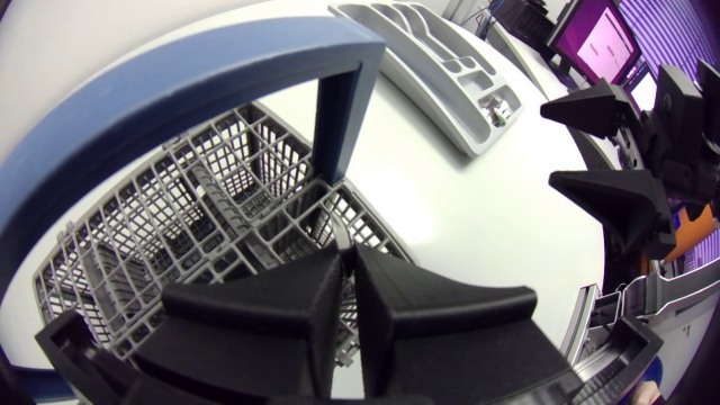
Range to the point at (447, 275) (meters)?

0.255 m.

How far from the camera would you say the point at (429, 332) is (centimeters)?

3.5 cm.

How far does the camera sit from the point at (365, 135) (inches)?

12.5 in.

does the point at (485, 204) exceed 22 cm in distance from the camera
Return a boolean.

True

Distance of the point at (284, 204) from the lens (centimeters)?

12.3 cm.

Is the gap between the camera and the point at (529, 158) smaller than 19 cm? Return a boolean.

False

